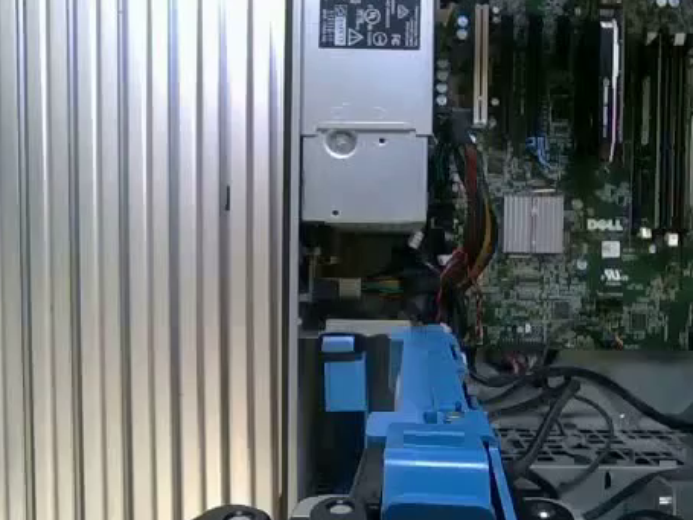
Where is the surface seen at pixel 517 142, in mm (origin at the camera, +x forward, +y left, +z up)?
(441, -126, 86)

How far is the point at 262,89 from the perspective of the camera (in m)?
0.476

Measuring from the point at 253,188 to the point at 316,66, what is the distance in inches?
7.27

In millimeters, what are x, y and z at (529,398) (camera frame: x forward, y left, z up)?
(447, -139, -105)

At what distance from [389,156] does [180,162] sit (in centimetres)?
23.0

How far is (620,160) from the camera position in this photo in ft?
1.437

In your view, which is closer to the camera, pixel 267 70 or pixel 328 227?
pixel 328 227

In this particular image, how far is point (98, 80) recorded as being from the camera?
48.1 centimetres

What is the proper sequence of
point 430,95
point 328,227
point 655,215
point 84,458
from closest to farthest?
point 430,95, point 328,227, point 655,215, point 84,458

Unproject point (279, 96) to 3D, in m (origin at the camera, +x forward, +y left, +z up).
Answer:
(0.476, 0.051, 0.126)

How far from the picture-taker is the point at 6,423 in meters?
0.483

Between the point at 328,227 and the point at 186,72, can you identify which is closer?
the point at 328,227

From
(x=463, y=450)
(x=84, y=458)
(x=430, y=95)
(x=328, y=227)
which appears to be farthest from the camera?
(x=84, y=458)

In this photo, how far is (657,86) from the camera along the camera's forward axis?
427 mm

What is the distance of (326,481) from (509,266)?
0.657 feet

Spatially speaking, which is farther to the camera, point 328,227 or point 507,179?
point 507,179

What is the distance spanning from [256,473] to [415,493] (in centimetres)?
39.9

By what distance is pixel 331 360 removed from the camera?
314 millimetres

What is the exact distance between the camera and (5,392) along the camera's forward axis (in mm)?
484

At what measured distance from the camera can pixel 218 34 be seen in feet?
1.569

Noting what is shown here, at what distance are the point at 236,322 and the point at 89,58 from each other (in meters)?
0.234

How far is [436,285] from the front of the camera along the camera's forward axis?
0.392 meters

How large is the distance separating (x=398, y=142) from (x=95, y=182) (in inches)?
11.06
